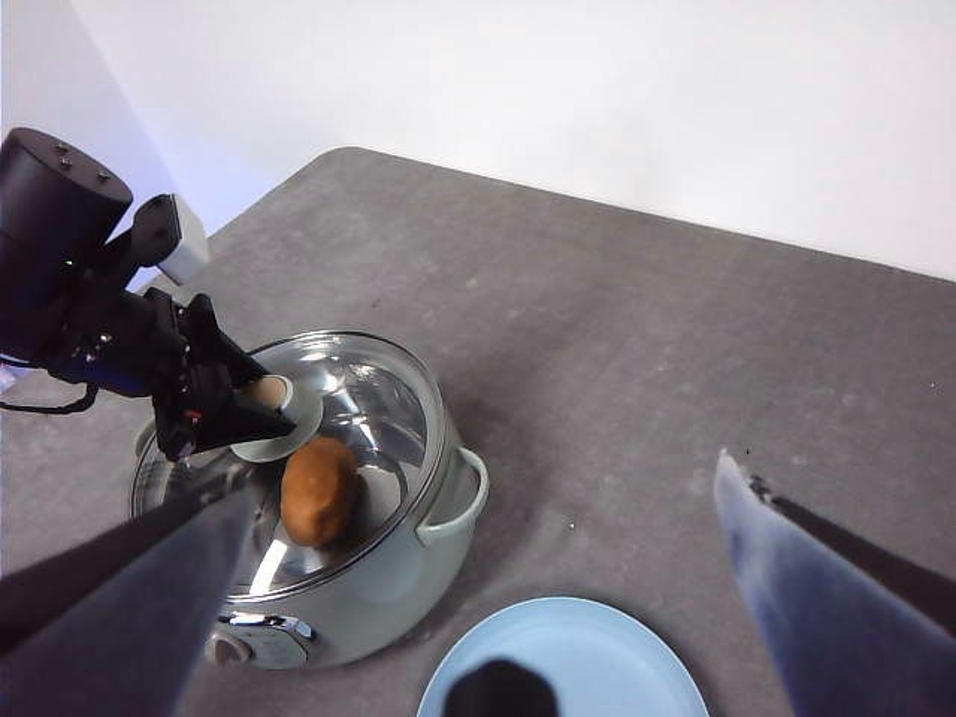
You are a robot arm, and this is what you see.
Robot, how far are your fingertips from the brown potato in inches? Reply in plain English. Straight-line range from the fingertips to the brown potato: 15.9 inches.
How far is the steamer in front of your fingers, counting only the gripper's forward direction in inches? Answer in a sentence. To be level with the steamer, the gripper must still advance 10.1 inches.
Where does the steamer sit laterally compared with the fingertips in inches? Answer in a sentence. Lining my fingers up with the steamer takes a sideways move of 3.0 inches to the left.
